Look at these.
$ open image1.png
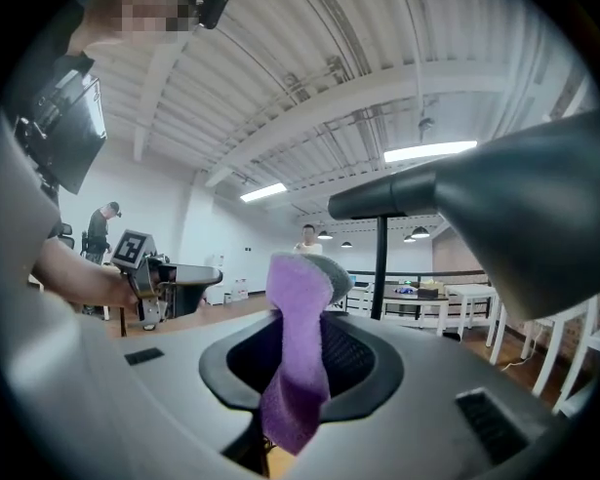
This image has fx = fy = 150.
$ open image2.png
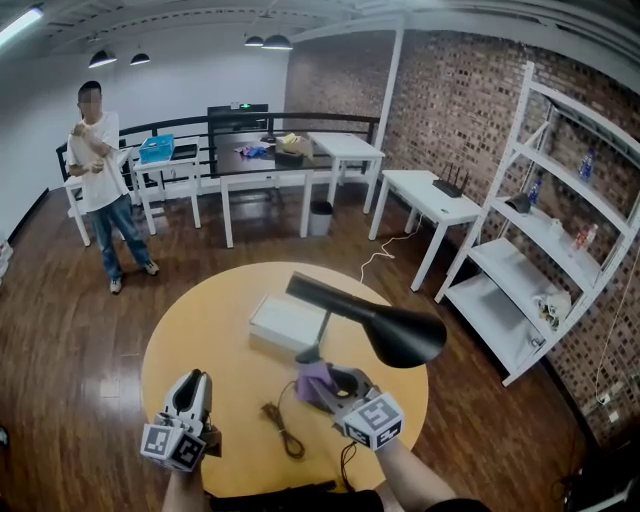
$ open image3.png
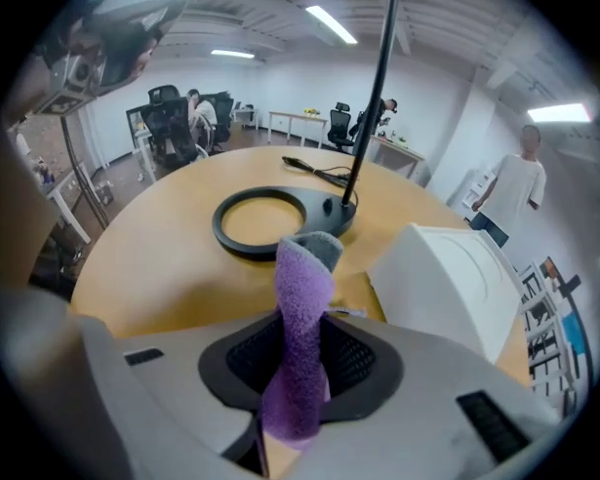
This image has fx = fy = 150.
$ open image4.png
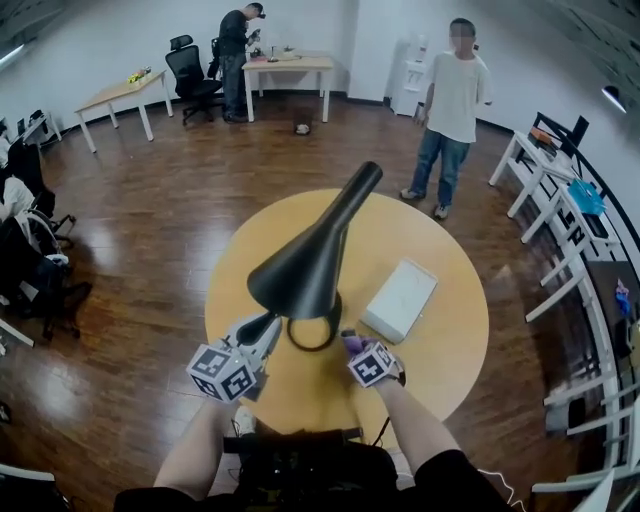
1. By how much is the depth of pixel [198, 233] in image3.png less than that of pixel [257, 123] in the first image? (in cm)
156 centimeters
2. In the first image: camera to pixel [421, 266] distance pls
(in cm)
428 centimeters
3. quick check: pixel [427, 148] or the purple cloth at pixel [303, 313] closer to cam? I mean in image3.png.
the purple cloth at pixel [303, 313]
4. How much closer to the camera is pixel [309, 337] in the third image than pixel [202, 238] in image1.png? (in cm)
281 centimeters
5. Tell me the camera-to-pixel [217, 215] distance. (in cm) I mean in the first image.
331 centimeters
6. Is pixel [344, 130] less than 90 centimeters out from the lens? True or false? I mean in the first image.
false
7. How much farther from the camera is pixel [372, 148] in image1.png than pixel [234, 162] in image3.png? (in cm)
167 centimeters
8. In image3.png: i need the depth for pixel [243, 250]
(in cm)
16 centimeters
